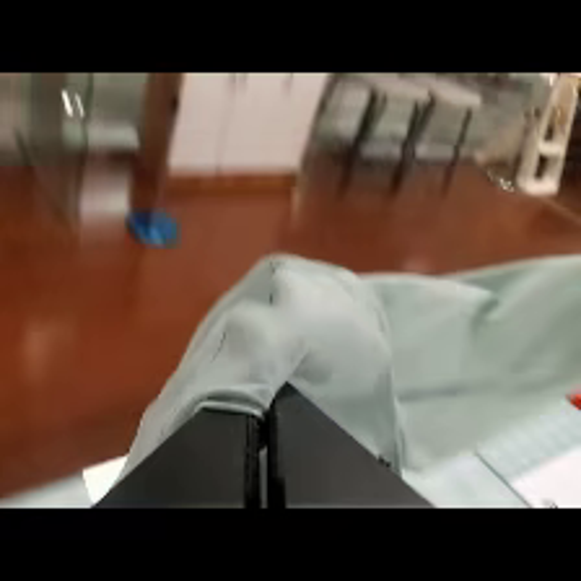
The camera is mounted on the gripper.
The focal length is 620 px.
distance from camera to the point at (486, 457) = 102 centimetres.
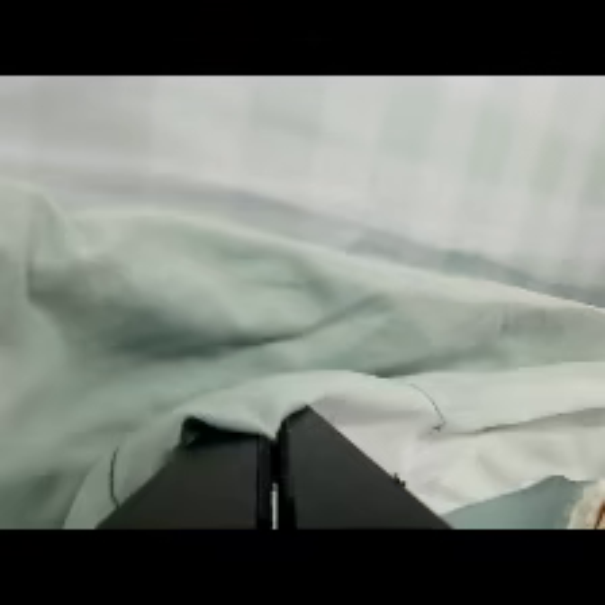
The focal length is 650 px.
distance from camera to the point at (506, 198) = 38 centimetres.
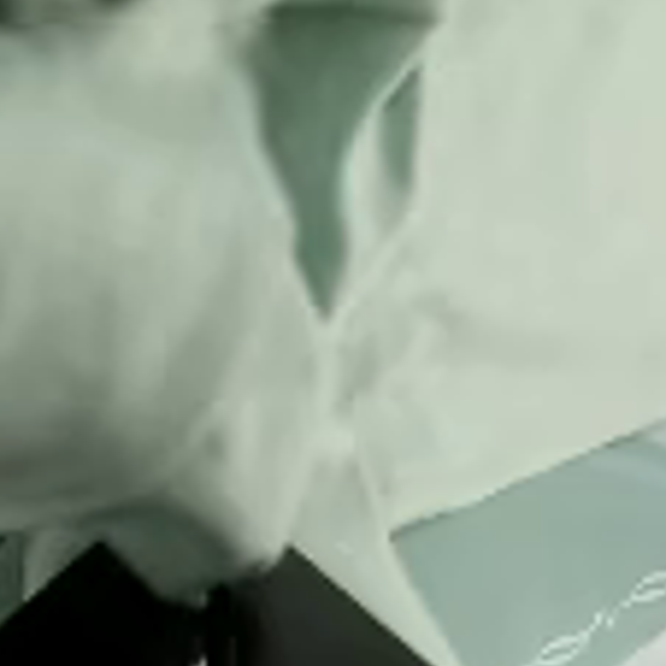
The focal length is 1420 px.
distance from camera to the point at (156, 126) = 16 centimetres.
